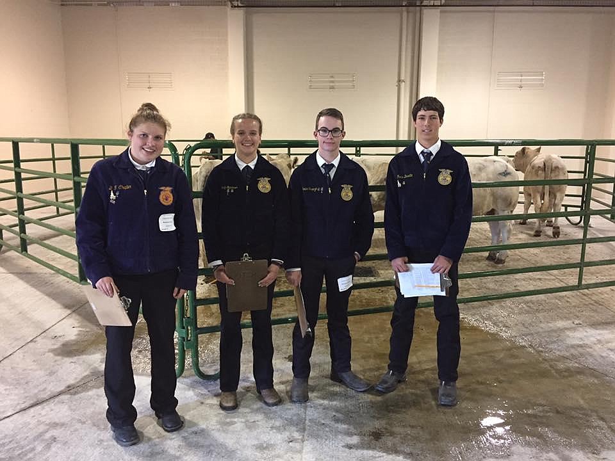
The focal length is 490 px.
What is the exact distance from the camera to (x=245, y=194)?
2.62 metres

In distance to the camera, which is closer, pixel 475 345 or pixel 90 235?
pixel 90 235

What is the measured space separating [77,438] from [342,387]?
153 cm

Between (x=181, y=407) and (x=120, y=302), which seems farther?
(x=181, y=407)

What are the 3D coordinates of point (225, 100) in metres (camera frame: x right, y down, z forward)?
(-2.01, -3.16, 12.00)

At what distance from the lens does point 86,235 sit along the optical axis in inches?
91.0

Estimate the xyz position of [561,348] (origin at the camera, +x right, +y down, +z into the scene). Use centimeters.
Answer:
(193, 90, 373)

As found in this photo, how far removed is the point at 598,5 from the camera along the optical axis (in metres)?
11.2

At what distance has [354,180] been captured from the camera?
2.77 metres

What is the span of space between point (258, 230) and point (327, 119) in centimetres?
71

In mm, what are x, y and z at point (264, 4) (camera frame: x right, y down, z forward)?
(-1002, -5234, 11406)

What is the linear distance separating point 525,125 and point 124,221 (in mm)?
11616

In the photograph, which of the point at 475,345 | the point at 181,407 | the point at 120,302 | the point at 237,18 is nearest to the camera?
the point at 120,302

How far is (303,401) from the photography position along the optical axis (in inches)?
115

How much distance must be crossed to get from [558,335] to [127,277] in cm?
336

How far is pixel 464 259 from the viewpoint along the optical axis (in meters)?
6.42

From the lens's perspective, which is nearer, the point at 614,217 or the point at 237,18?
the point at 614,217

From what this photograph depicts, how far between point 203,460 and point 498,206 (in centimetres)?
509

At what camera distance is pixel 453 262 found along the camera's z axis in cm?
277

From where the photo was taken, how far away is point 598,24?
37.3ft

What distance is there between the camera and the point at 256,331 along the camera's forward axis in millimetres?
2826

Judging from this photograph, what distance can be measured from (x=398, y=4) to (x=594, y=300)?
8.70m

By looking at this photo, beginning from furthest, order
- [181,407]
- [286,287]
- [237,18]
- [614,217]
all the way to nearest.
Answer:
1. [237,18]
2. [614,217]
3. [286,287]
4. [181,407]
